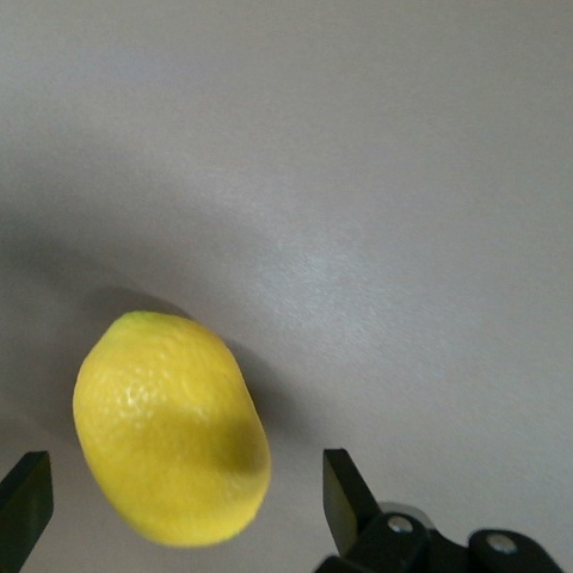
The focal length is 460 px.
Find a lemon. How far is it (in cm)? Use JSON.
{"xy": [172, 436], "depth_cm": 14.3}
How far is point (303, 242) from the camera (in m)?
0.19
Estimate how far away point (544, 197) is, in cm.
19.2
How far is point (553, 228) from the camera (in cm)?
19.3
